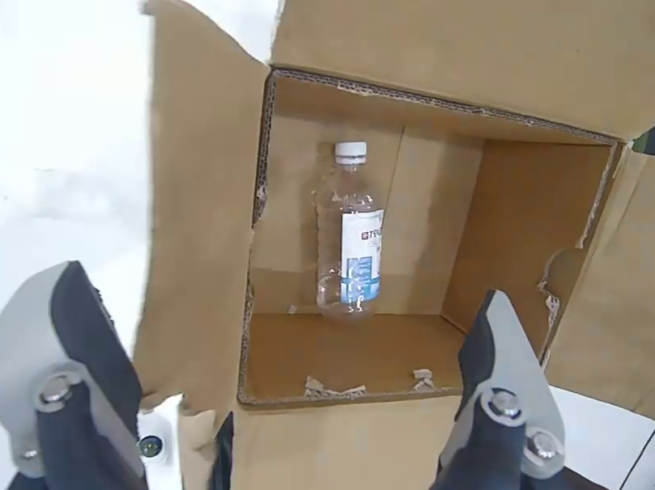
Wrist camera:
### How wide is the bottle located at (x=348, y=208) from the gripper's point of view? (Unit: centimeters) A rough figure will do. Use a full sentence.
To fit around the bottle located at (x=348, y=208), the fingers should spread 7 centimeters.

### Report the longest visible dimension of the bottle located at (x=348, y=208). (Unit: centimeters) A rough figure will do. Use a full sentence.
The overall length of the bottle located at (x=348, y=208) works out to 18 centimeters.

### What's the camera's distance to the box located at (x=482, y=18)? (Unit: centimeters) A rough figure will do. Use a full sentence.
The camera is separated from the box located at (x=482, y=18) by 20 centimeters.

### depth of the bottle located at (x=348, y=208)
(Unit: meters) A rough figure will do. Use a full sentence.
The bottle located at (x=348, y=208) lies at roughly 0.37 meters from the camera.

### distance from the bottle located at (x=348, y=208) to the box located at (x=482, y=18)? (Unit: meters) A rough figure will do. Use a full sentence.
The actual distance between the bottle located at (x=348, y=208) and the box located at (x=482, y=18) is close to 0.20 meters.

